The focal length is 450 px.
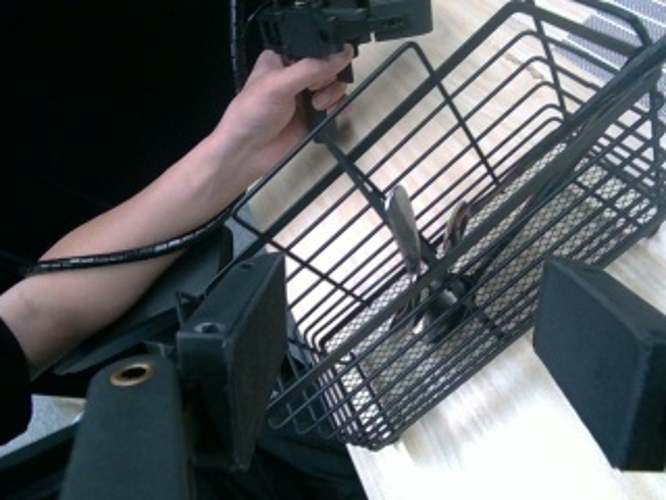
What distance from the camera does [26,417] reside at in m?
0.411

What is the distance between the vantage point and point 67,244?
41.2cm

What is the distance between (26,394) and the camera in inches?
16.08

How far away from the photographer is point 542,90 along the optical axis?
0.318 metres

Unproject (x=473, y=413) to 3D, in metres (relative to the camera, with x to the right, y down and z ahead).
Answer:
(0.082, 0.095, 0.257)

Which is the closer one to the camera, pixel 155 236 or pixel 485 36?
pixel 485 36

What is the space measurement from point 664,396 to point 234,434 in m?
0.071

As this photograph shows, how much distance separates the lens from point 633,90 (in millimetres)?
145

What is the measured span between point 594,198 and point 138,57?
99.6cm

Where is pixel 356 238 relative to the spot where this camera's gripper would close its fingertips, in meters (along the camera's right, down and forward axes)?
(0.002, -0.016, 0.250)

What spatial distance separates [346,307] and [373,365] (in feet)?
0.156

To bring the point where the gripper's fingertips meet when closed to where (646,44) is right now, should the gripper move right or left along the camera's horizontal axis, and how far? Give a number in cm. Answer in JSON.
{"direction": "right", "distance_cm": 8.7}

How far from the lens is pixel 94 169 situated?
1122mm

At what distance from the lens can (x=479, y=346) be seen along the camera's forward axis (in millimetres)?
256

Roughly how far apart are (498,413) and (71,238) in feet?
1.240

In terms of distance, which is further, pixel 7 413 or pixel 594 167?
pixel 7 413

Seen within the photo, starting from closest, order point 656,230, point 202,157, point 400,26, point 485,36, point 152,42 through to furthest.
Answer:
point 485,36, point 656,230, point 400,26, point 202,157, point 152,42

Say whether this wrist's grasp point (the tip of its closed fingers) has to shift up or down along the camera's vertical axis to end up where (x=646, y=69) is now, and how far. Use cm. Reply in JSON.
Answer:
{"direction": "up", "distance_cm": 6.6}

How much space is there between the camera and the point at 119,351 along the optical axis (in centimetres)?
47.9

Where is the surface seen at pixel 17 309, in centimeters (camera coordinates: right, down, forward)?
(-27.0, 5.1, 40.9)

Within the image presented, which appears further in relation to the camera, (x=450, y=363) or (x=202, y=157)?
(x=202, y=157)

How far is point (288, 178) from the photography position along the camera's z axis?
1.467ft

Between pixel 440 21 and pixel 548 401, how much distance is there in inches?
13.69

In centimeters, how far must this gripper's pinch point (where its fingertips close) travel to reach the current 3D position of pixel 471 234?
5.5

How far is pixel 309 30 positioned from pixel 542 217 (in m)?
0.201

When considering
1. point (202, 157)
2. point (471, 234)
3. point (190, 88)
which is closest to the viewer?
point (471, 234)

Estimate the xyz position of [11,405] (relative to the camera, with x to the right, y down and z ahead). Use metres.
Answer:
(-0.266, 0.129, 0.396)
